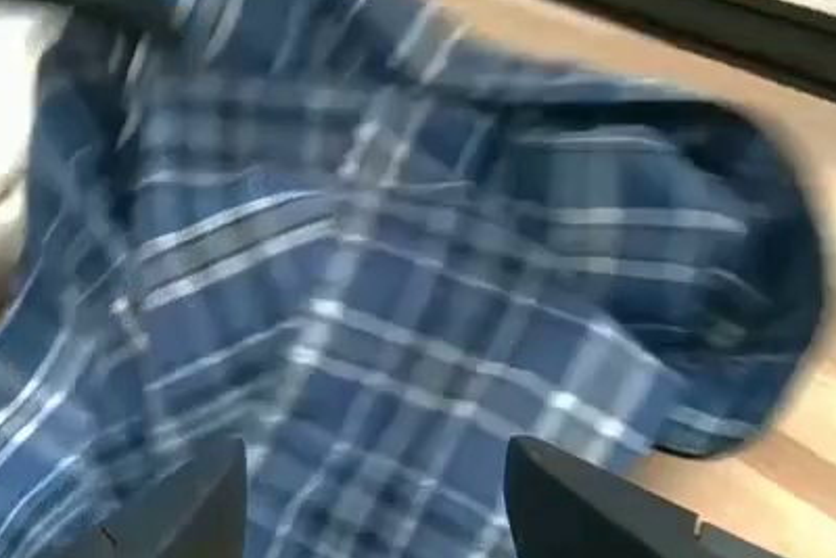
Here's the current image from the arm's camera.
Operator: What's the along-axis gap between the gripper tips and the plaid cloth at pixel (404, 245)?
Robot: 0.159 metres.
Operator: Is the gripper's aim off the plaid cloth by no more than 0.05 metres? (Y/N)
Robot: Y.
